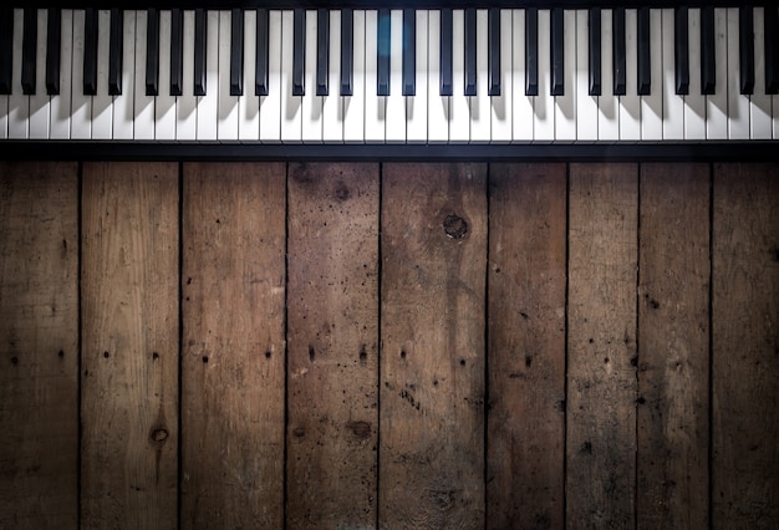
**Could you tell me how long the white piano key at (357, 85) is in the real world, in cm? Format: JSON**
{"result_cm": 14.6}

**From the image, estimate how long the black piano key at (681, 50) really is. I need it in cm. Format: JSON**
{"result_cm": 9.5}

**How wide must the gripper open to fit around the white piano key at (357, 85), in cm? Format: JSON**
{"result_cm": 2.5}

